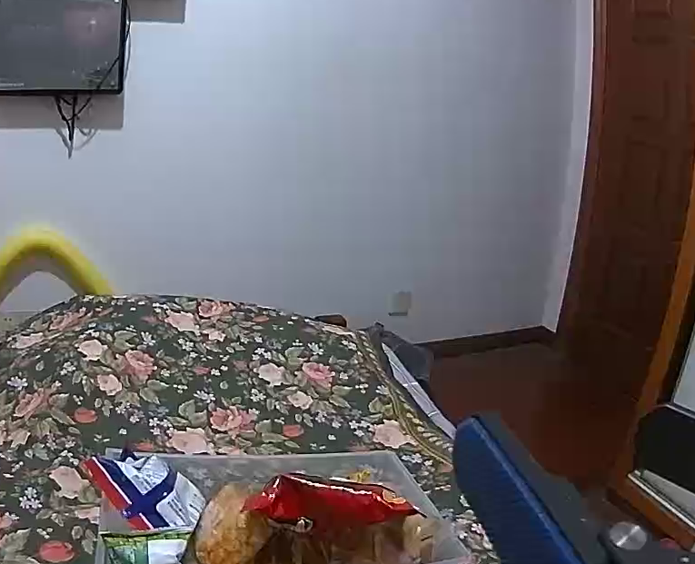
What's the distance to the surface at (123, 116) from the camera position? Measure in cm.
144.7 cm.
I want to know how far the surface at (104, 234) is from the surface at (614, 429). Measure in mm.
1890 mm.
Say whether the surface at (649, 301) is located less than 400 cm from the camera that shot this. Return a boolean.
True
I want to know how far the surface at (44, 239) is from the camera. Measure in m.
1.425 m.
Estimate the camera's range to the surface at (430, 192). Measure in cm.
201.1 cm.
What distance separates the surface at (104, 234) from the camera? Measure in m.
1.528 m.
